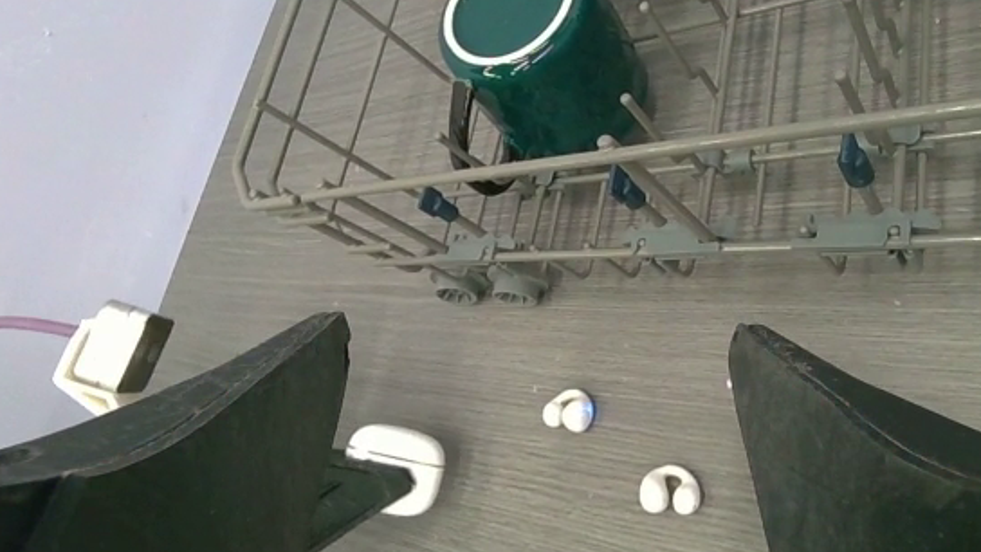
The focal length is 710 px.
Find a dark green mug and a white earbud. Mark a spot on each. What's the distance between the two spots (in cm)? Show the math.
Dark green mug: pixel (536, 44), depth: about 31.5 cm
White earbud: pixel (651, 491), depth: about 32.5 cm
Difference in the image plane: about 21.0 cm
Depth difference = 32.5 - 31.5 = 1.0 cm
Total distance = sqrt(difference in the image plane^2 + depth difference^2) = sqrt(21.0^2 + 1.0^2) = 21.0 cm
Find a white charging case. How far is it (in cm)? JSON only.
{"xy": [379, 442], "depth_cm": 38.4}
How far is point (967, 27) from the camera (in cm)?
32.7
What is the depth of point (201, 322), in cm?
62.5
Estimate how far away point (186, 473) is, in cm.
8.5
